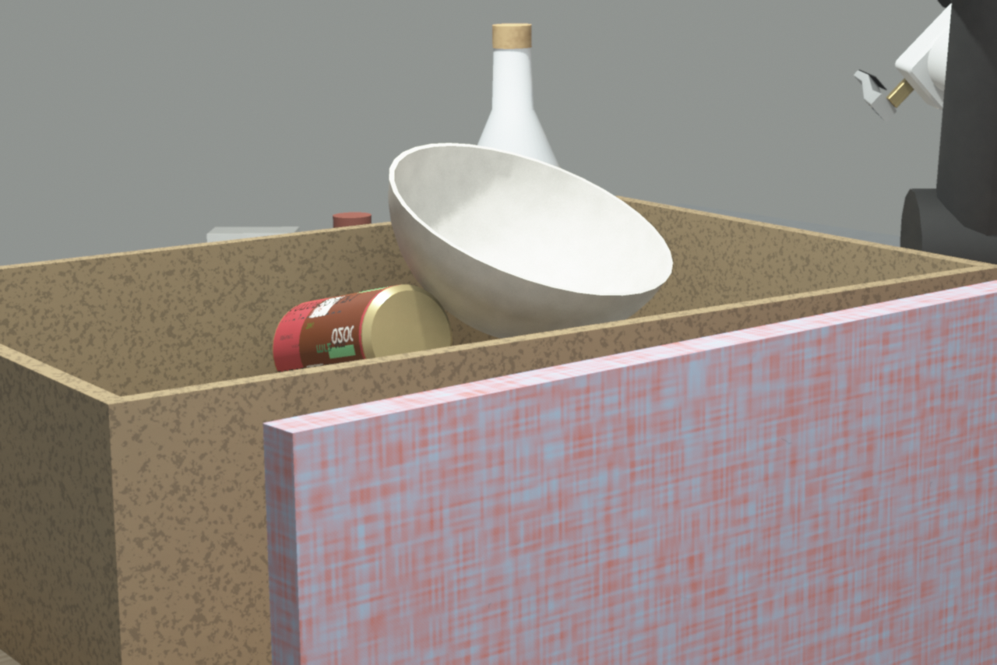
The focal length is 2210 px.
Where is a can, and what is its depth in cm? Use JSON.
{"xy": [360, 328], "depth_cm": 134.8}
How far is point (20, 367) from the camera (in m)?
1.132
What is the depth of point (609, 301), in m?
1.346
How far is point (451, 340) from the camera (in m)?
1.379
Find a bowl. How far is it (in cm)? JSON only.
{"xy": [520, 238], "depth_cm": 148.8}
